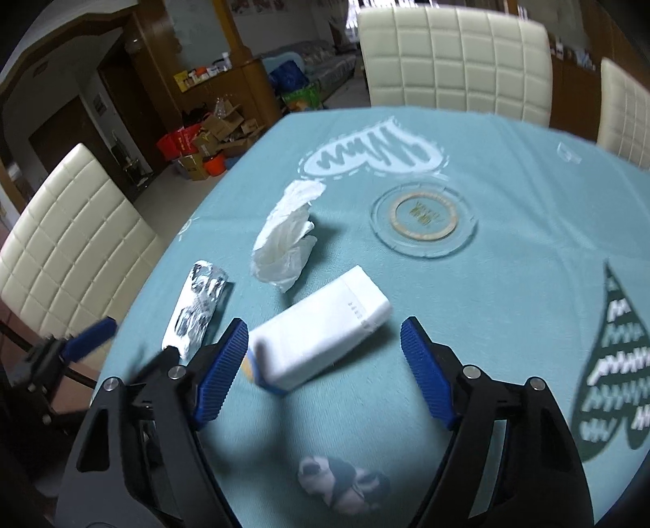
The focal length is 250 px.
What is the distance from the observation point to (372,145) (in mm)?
270

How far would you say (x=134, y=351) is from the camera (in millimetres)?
172

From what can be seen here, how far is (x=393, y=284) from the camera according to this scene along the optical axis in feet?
0.517

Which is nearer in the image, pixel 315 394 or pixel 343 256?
pixel 315 394

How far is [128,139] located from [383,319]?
3.899 metres

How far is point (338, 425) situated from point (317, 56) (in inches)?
187.71

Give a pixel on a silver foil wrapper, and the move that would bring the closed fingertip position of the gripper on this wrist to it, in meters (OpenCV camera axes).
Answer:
(196,310), offset (-0.089, -0.002, 0.025)

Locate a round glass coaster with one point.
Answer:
(425,219)

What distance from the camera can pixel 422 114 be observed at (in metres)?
0.305

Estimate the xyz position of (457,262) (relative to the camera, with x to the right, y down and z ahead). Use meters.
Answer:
(0.090, 0.001, 0.154)

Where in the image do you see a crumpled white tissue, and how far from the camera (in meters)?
(286, 238), 0.154 meters

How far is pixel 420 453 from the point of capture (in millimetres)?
92

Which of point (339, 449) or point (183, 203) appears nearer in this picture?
point (339, 449)

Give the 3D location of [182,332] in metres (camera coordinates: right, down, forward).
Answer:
(-0.096, 0.048, 0.145)

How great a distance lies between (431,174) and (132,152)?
3.949 metres

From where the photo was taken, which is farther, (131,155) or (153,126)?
(131,155)

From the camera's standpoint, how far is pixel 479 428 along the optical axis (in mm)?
47

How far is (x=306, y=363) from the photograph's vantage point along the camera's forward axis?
0.117 metres

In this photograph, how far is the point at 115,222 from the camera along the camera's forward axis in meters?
0.406

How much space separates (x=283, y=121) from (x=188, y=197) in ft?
6.536
